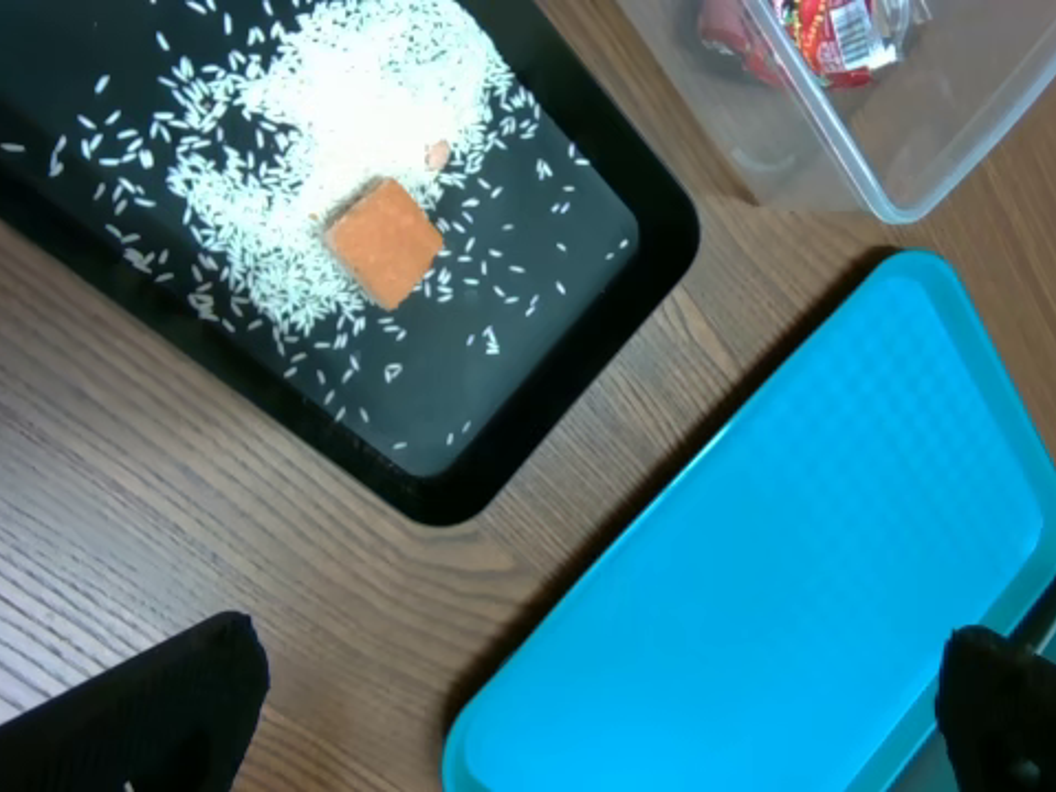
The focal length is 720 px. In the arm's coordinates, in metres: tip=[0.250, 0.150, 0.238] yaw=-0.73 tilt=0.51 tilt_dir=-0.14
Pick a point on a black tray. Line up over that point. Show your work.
Black tray: at (480, 403)
Spot straight below the gripper: (366, 382)
Offset right in the picture ~ 0.050 m
Offset up in the picture ~ -0.013 m
Picture right, in the arm's axes = (cos(yaw), sin(yaw)) = (cos(-0.73), sin(-0.73)) = (0.745, -0.667)
Picture up, in the arm's axes = (-sin(yaw), cos(yaw)) = (0.667, 0.745)
Move = offset right * picture right + offset up * picture up = 0.050 * (0.745, -0.667) + (-0.013) * (0.667, 0.745) = (0.029, -0.043) m
New position = tip + move = (0.250, 0.150) + (0.029, -0.043) = (0.279, 0.107) m
Length of the move = sqrt(0.029**2 + (-0.043)**2) = 0.052 m
Lined up already (within 0.02 m)? 0.052 >= 0.02, so no
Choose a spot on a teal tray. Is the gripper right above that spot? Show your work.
Teal tray: at (856, 529)
Spot straight below the gripper: (366, 382)
Offset right in the picture ~ 0.292 m
Offset up in the picture ~ -0.110 m
Picture right, in the arm's axes = (cos(yaw), sin(yaw)) = (cos(-0.73), sin(-0.73)) = (0.745, -0.667)
Picture up, in the arm's axes = (-sin(yaw), cos(yaw)) = (0.667, 0.745)
Move = offset right * picture right + offset up * picture up = 0.292 * (0.745, -0.667) + (-0.110) * (0.667, 0.745) = (0.144, -0.277) m
New position = tip + move = (0.250, 0.150) + (0.144, -0.277) = (0.394, -0.127) m
Length of the move = sqrt(0.144**2 + (-0.277)**2) = 0.312 m
Lined up (within 0.02 m)? 0.312 >= 0.02, so no
